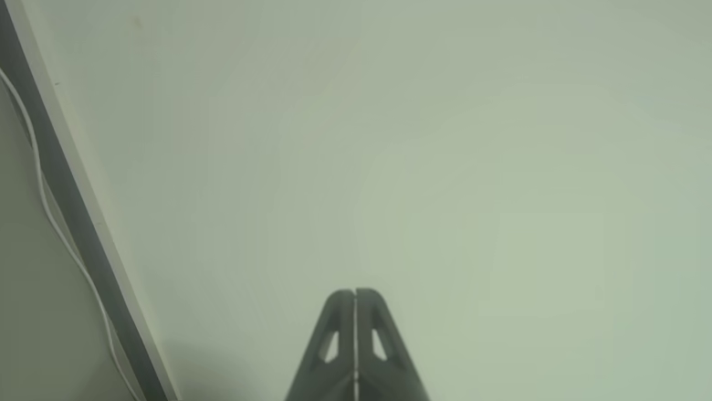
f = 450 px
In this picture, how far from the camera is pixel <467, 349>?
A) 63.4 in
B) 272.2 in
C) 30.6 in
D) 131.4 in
C

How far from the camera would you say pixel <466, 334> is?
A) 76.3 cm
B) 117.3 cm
A

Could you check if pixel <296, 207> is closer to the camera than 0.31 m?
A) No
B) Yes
A

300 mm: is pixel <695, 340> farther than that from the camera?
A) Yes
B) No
A

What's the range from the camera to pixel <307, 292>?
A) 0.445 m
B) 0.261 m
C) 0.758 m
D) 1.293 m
C

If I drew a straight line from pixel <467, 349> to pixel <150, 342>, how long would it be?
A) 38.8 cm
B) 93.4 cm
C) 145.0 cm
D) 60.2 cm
D

